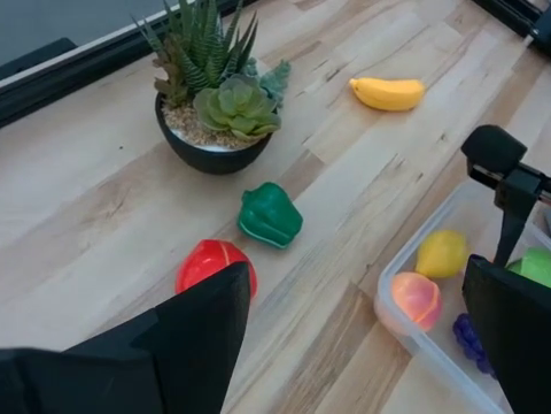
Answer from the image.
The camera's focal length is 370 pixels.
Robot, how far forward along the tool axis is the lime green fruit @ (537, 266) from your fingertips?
0.153 meters
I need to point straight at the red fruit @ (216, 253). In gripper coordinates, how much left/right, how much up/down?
Left by 0.089 meters, then down by 0.069 meters
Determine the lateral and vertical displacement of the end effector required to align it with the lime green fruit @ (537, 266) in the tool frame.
Right by 0.154 meters, then down by 0.080 meters
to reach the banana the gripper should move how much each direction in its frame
Right by 0.070 meters, then up by 0.033 meters, then forward by 0.361 meters
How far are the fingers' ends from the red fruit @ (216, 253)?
0.191 meters
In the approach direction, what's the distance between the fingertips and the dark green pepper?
0.192 meters
